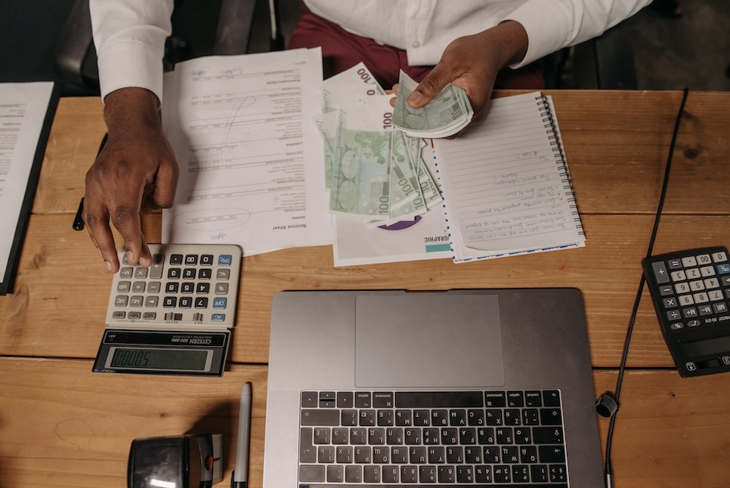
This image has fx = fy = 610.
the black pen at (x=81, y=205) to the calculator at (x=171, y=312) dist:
0.19 meters
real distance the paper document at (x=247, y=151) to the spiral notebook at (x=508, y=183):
0.33 meters
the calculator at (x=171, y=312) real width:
0.18 meters
